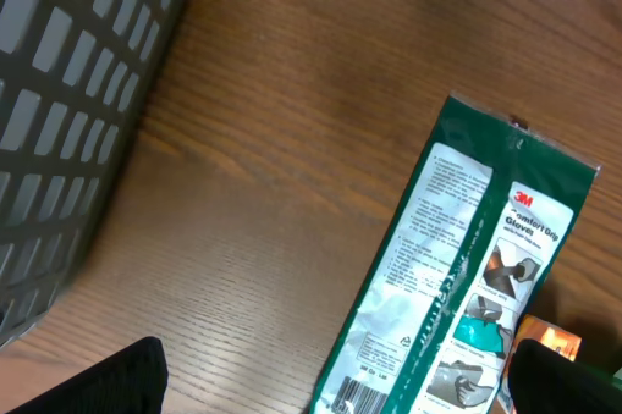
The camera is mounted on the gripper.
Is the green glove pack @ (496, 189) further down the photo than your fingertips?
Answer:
no
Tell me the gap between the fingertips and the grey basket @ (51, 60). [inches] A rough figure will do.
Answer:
7
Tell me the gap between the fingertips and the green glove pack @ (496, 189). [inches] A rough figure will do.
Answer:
10
